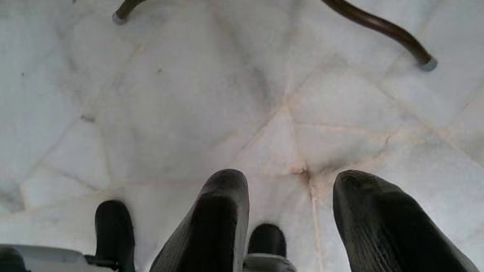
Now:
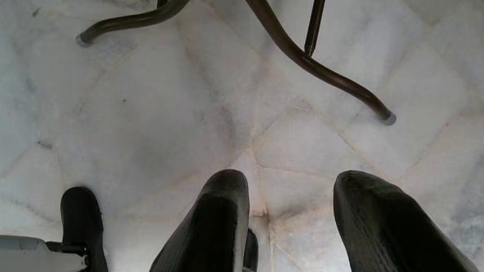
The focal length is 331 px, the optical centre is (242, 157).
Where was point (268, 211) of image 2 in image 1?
[307, 167]
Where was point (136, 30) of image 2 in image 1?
[167, 4]
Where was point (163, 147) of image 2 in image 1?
[199, 112]
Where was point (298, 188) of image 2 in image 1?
[337, 143]
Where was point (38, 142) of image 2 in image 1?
[82, 117]
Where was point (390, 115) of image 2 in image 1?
[431, 59]
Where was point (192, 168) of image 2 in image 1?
[228, 130]
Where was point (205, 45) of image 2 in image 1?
[234, 10]
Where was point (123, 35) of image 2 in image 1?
[155, 10]
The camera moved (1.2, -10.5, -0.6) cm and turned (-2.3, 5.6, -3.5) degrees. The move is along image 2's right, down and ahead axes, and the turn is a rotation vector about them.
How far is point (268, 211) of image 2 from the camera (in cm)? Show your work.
Same point in image 1: (307, 167)
Lens distortion: small
With the camera's turn undone = (307, 167) rotated by (2.3, -5.6, 3.5) degrees = (274, 157)
Parallax in y = 157 - 211 = -54 px
Pixels from centre = 157 - 157 = 0 px
Depth = (focal length × move down - pixels from centre × move ahead) / parallax = (331 × (-10.5) - 0 × (-0.6)) / (-54) = (-3475.5 - 0) / (-54) = -3475.5 / (-54) = 64.4 cm
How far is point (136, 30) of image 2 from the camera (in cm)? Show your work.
Same point in image 1: (167, 4)
Lens distortion: small
With the camera's turn undone = (167, 4) rotated by (2.3, -5.6, 3.5) degrees = (141, -22)
Parallax in y = -22 - 30 = -52 px
Pixels from centre = -22 - 157 = -179 px
Depth = (focal length × move down - pixels from centre × move ahead) / parallax = (331 × (-10.5) - (-179) × (-0.6)) / (-52) = (-3475.5 - 107.4) / (-52) = -3582.9 / (-52) = 68.9 cm
